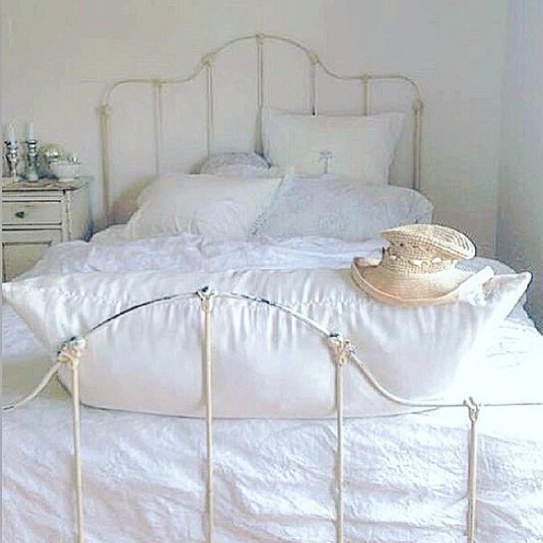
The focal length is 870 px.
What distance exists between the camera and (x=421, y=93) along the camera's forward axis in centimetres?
354

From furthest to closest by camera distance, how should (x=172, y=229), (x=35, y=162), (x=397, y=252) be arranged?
(x=35, y=162)
(x=172, y=229)
(x=397, y=252)

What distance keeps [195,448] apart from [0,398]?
75 cm

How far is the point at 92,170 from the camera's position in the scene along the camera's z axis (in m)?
3.66

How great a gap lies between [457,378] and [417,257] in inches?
7.6

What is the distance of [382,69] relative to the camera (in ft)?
11.6

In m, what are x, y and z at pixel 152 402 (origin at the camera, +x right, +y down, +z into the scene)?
(-0.17, 0.19, 1.26)

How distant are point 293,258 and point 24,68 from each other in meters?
1.74

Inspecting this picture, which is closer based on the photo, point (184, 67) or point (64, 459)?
point (64, 459)

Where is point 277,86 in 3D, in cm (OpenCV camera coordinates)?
(3, -76, 356)

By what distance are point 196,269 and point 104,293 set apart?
114 centimetres

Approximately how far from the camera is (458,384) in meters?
1.28

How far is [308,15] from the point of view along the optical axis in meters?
3.50

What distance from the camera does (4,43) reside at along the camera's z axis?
142 inches

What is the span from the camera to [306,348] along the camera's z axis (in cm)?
122

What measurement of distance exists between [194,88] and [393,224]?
1.08 metres

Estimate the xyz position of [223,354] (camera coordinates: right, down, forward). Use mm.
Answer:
(-67, 117, 1215)

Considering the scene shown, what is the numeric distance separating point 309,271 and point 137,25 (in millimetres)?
2508

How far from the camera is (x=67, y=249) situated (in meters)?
2.75

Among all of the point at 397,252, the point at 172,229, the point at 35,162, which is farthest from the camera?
the point at 35,162

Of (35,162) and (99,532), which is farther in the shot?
(35,162)

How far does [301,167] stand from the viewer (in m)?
3.39

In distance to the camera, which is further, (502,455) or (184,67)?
(184,67)
